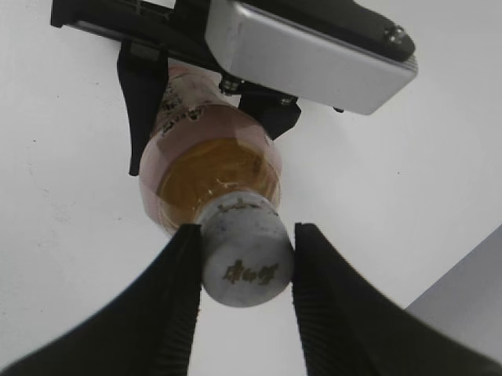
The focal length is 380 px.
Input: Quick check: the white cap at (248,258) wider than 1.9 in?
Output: Nope.
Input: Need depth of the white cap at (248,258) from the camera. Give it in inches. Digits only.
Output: 4.2
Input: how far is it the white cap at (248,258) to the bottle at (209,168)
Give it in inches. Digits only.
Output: 1.5
